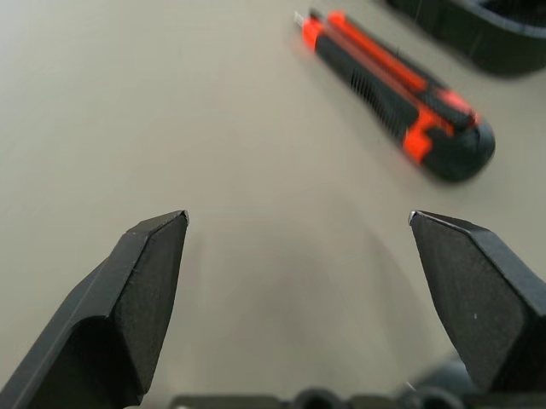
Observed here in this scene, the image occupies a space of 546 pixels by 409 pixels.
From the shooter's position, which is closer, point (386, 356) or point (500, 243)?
point (500, 243)

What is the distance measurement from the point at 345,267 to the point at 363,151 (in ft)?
0.20

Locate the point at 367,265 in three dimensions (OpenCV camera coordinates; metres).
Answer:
(0.034, 0.022, 0.121)

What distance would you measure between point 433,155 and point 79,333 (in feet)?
0.46

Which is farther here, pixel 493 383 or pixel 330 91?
pixel 330 91

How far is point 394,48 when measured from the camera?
0.658ft

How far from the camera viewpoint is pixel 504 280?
63 millimetres

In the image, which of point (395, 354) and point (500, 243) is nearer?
point (500, 243)

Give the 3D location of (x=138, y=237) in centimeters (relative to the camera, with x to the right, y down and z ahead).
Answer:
(-2.9, 0.7, 7.4)

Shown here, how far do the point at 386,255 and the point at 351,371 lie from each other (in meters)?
0.04

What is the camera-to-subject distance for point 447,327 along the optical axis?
0.08 meters

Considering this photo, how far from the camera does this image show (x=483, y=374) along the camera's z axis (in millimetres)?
67

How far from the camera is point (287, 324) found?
4.16 inches

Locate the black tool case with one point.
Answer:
[479,29]

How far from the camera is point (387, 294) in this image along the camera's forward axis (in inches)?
4.53

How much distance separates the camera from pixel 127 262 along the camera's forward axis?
0.219 feet

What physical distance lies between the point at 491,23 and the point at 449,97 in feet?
0.19

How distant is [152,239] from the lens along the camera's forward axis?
7.5 centimetres
